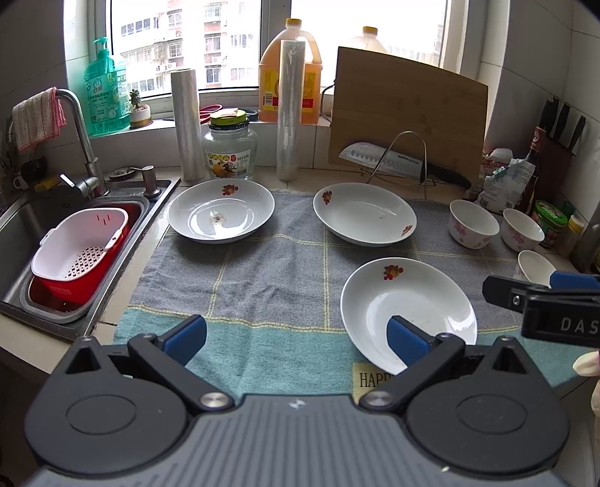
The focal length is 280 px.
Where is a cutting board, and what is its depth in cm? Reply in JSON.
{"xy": [409, 116], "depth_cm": 48.7}
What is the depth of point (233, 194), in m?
0.510
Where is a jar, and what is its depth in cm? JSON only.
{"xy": [229, 148], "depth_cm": 49.8}
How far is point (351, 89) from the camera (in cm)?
47.2
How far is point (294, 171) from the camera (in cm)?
58.0
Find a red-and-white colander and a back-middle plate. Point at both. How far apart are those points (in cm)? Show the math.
Red-and-white colander: at (80, 254), depth: about 47.3 cm
Back-middle plate: at (365, 214), depth: about 49.8 cm
Offset in the image plane: about 59.6 cm
Depth offset = 49.8 - 47.3 = 2.5 cm
Straight-line distance = sqrt(offset in the image plane^2 + depth offset^2) = sqrt(59.6^2 + 2.5^2) = 59.7 cm
